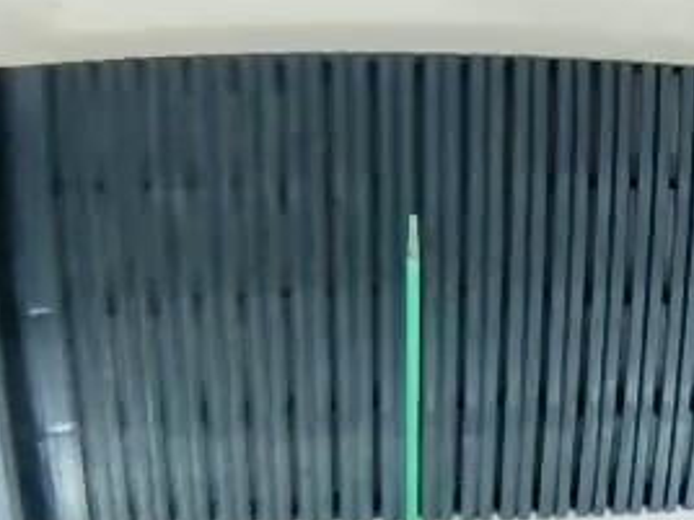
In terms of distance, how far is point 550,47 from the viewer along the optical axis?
0.339 meters

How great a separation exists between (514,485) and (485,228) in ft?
0.337

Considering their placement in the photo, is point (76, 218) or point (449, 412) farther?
point (449, 412)

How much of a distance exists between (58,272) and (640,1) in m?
0.240

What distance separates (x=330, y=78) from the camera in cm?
31.7

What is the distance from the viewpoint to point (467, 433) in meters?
0.341

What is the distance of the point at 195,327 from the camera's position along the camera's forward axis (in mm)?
329

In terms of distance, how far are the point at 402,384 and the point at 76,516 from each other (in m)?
0.135

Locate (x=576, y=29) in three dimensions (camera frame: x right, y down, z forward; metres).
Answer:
(0.086, -0.089, 0.339)

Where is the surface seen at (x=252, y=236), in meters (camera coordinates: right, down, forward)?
(-0.033, -0.008, 0.321)

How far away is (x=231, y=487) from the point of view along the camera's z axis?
342 mm

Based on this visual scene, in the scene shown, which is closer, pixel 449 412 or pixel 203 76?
pixel 203 76

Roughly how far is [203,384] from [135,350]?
0.090 ft

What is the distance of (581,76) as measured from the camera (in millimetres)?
320

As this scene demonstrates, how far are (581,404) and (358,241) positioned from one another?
107 mm

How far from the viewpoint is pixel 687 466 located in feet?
1.157

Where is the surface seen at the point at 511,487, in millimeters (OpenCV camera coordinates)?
(64, 88, 348)

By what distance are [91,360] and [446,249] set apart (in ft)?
0.440

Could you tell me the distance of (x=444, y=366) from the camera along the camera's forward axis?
1.108 feet

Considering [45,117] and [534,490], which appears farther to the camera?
[534,490]

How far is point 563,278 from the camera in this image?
1.090ft
